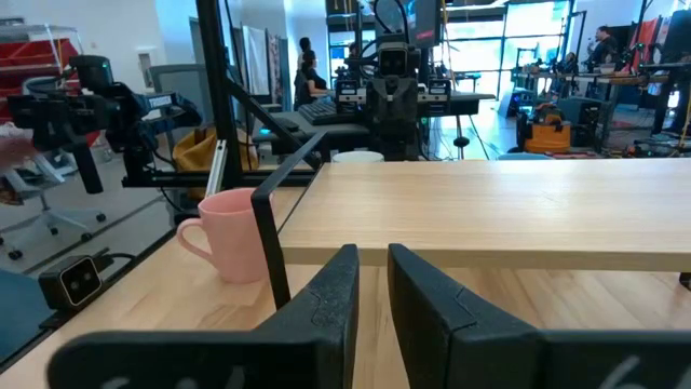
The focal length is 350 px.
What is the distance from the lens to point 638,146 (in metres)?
3.081

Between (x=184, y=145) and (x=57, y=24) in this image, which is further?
(x=57, y=24)

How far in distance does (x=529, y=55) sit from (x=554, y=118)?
1350mm

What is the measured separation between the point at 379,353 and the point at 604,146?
12.098ft

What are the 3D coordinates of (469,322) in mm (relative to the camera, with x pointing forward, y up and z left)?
(61, -22, -22)

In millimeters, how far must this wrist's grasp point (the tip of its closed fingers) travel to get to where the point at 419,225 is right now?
127

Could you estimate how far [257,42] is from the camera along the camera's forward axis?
4.575 metres

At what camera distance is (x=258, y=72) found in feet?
15.221

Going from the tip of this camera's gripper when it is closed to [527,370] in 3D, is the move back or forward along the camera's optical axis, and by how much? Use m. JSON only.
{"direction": "back", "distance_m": 0.069}

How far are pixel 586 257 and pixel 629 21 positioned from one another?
434.6 cm

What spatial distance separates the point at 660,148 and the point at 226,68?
145.89 inches

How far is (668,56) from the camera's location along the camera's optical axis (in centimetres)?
282.2

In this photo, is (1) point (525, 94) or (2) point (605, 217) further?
(1) point (525, 94)

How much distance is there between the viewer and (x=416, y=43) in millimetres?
1081

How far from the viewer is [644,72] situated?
9.768ft

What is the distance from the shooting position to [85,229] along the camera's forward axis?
2333 millimetres

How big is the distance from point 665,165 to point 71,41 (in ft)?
14.555

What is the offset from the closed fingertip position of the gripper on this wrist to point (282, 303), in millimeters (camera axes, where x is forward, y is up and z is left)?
(101, -45, 48)

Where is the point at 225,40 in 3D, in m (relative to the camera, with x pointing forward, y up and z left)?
(0.700, 0.310, 0.240)

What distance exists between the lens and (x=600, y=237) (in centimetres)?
20.6

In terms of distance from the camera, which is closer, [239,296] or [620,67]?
[239,296]

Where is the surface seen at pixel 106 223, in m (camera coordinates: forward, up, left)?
(2.473, -0.193, 1.691)

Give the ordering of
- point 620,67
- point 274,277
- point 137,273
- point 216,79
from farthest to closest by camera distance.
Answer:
1. point 620,67
2. point 216,79
3. point 137,273
4. point 274,277

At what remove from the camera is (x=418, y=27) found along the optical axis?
1.057m

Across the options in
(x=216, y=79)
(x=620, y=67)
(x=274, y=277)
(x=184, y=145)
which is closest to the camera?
(x=274, y=277)

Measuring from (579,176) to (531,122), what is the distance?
3.356m

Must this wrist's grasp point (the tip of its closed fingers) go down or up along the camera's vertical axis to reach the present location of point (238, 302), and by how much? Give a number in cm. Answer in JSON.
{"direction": "down", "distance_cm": 9.9}
